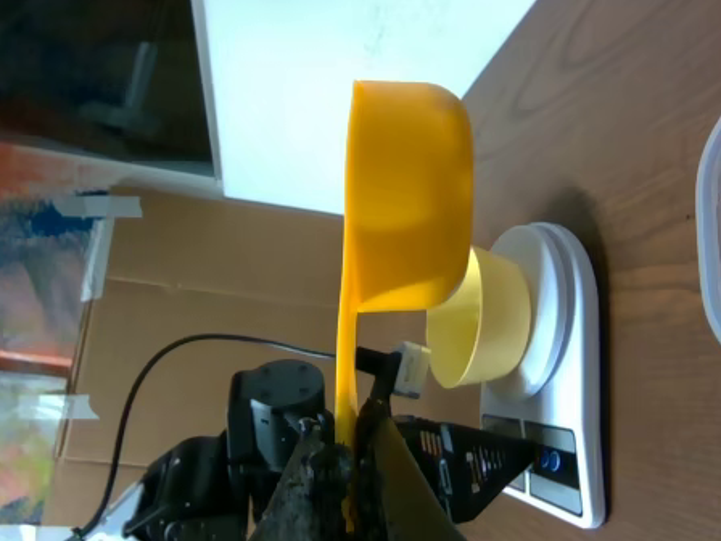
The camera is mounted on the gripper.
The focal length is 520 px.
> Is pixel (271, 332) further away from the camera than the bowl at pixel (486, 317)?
yes
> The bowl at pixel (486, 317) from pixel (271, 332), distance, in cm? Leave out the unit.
85.2
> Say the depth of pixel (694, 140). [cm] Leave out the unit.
31.6
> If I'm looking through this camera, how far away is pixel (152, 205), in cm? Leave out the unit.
116.7
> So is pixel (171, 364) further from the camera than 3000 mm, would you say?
no
